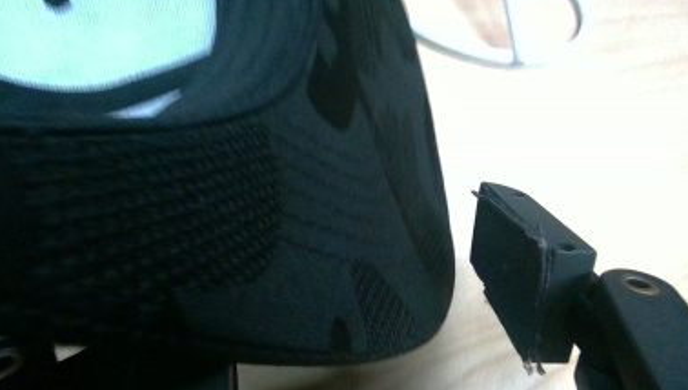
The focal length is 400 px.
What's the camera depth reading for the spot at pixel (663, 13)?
24 cm
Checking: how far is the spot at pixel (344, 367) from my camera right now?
11 cm
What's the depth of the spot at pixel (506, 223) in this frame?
8 cm
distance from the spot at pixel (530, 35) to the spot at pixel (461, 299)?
15 cm
